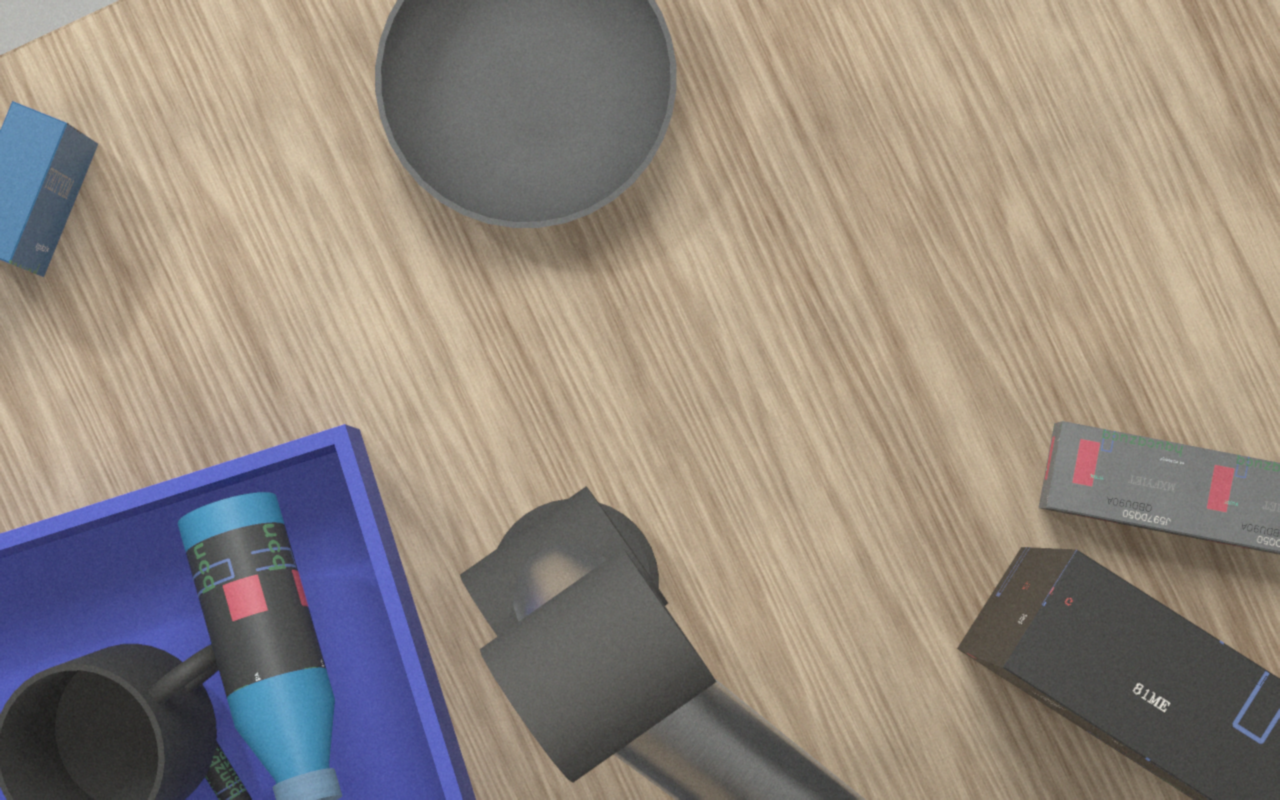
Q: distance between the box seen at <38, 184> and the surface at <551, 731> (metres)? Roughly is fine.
0.5 m.
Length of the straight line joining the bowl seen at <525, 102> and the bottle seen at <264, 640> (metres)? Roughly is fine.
0.3 m.
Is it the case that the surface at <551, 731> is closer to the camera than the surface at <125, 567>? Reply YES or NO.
YES.
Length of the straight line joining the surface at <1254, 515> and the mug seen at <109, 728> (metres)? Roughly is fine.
0.6 m.
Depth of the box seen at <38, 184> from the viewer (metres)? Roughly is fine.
1.5 m.
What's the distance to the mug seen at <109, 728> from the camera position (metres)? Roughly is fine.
1.6 m.
